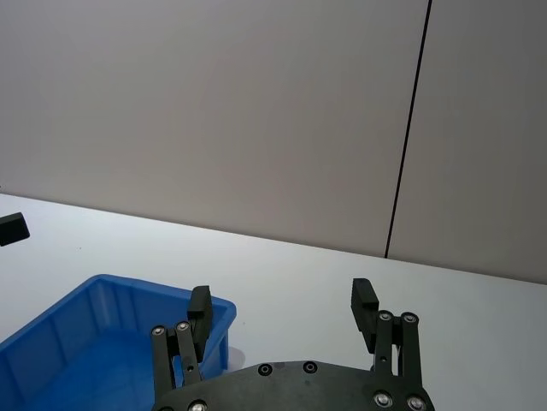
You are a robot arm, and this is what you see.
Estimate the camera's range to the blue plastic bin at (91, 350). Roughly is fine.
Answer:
Maybe 15 inches.
